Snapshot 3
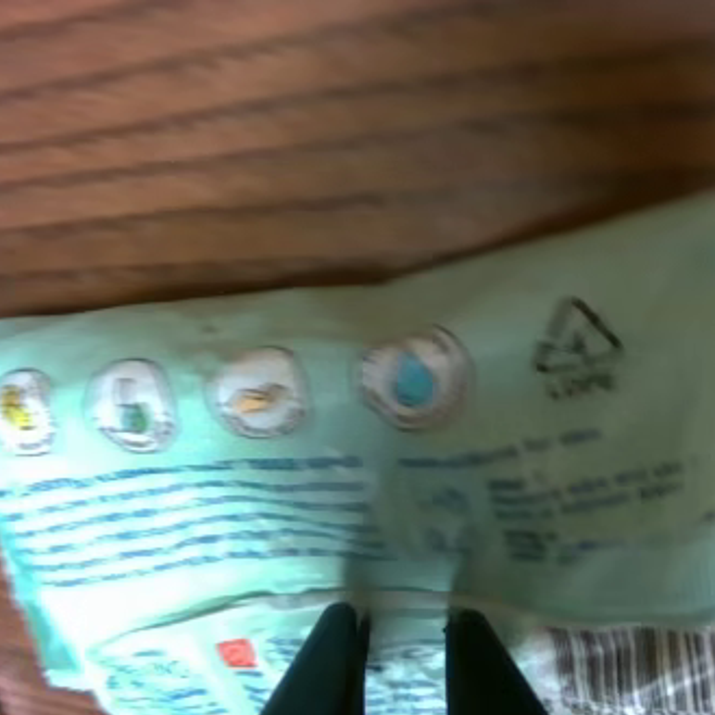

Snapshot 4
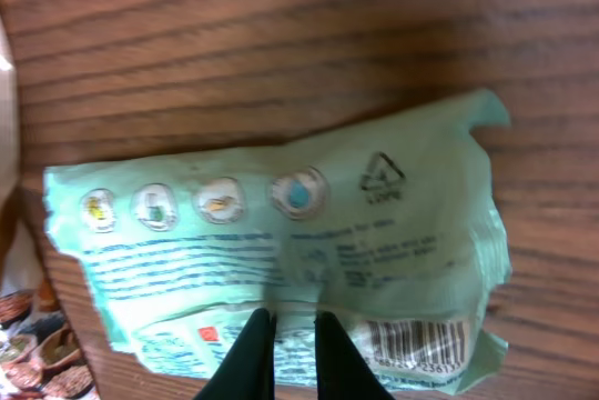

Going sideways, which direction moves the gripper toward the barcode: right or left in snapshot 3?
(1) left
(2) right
2
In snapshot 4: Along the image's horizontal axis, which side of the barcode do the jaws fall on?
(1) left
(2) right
1
